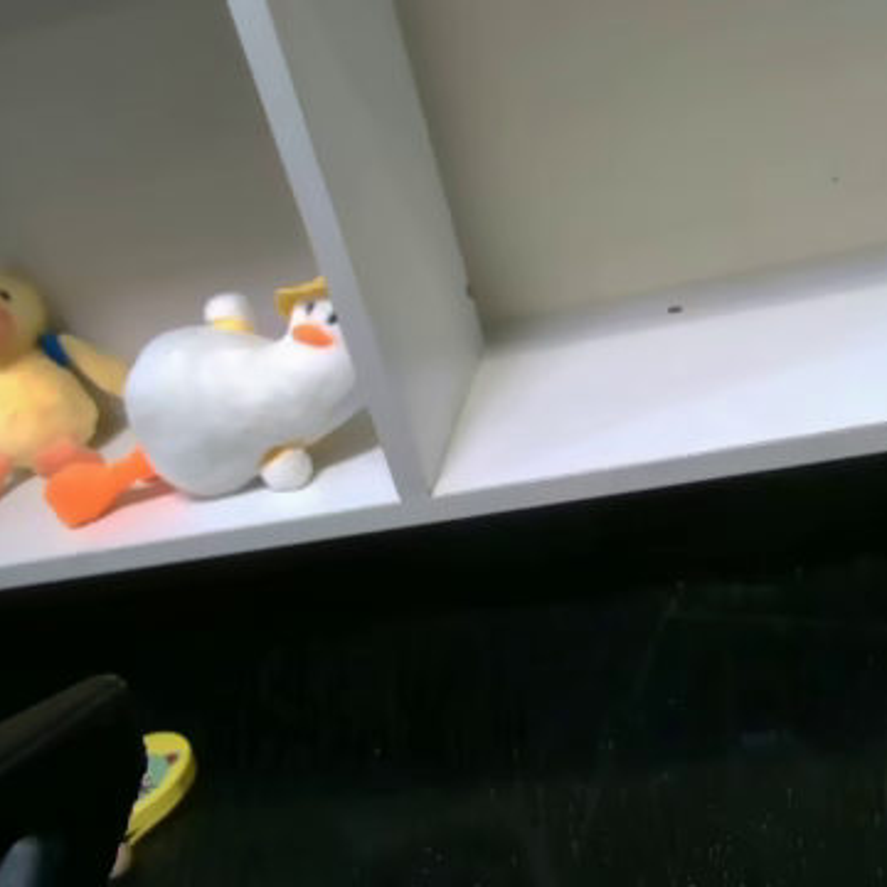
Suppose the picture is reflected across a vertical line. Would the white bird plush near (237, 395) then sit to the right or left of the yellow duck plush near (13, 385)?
left

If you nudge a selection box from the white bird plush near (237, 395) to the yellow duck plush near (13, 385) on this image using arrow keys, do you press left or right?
left

